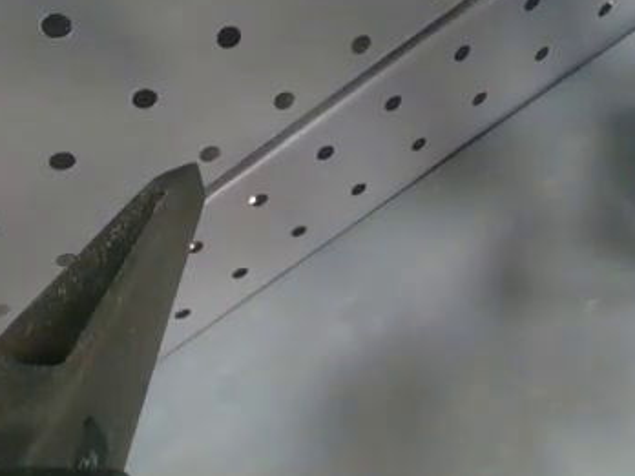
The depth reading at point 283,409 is 19 centimeters.
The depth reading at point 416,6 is 15 centimeters.
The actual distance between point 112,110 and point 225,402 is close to 11 centimeters.
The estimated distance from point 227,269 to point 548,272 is 10 centimeters.
